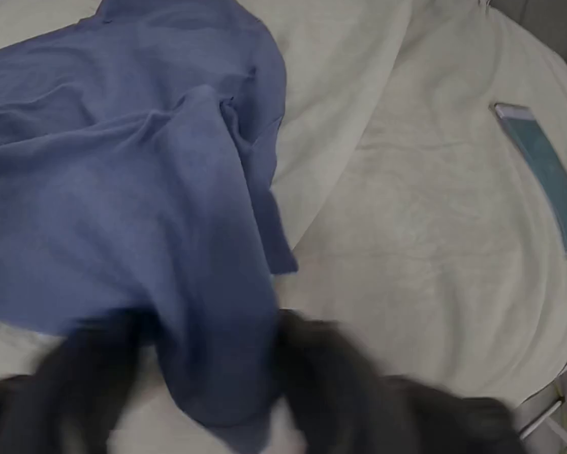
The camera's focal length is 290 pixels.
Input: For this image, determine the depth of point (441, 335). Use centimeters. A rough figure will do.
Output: 14
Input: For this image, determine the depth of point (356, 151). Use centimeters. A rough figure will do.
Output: 18
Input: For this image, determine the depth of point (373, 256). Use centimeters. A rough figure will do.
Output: 15
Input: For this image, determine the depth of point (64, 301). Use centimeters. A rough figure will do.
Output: 12
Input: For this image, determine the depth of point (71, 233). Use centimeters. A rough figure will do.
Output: 13
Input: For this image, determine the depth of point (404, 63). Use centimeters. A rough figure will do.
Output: 24
